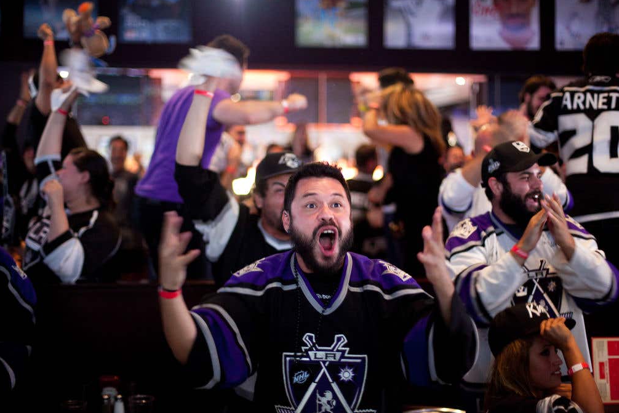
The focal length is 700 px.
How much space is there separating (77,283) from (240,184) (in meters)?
2.77

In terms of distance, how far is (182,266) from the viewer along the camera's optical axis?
7.02 ft

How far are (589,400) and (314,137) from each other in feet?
21.9

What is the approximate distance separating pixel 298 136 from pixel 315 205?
491 centimetres

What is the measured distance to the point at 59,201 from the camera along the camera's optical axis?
3.95 meters

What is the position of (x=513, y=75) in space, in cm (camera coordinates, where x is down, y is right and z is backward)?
(-162, 252, -870)

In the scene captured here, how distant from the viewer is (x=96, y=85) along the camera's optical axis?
458cm

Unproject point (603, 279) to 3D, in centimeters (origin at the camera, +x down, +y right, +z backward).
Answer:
(33, 134, -321)

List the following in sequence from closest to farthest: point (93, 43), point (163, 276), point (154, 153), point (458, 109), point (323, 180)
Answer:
point (163, 276)
point (323, 180)
point (154, 153)
point (93, 43)
point (458, 109)

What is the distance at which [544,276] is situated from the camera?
3.34 m

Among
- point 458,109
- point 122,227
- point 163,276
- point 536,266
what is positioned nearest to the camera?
point 163,276

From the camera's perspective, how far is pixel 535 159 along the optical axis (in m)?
3.46

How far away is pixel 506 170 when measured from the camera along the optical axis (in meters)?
3.48

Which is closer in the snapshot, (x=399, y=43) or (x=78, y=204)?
(x=78, y=204)

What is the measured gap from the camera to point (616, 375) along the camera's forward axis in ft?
11.7

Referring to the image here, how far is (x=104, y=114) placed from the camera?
28.5ft

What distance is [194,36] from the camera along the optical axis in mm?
8407

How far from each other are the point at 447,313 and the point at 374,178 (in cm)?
527

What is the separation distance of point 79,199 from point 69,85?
75cm

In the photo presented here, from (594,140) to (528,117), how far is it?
63.1 inches

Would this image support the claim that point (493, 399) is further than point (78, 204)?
No

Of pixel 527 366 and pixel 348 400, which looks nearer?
pixel 348 400

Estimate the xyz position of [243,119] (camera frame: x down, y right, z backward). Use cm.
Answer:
(-46, -35, -375)
